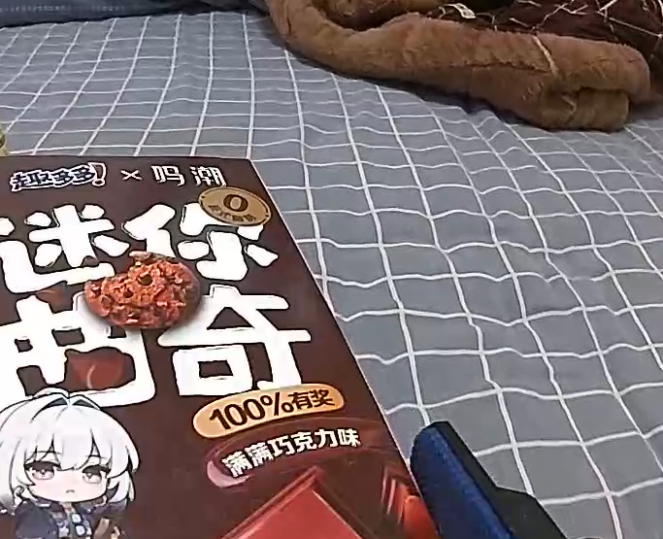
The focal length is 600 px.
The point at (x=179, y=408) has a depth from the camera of 10.8 cm.
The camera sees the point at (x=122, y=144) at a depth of 51.9 cm.
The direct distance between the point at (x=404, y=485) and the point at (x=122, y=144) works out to 48.4 cm.
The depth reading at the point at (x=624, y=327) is 40.6 cm.
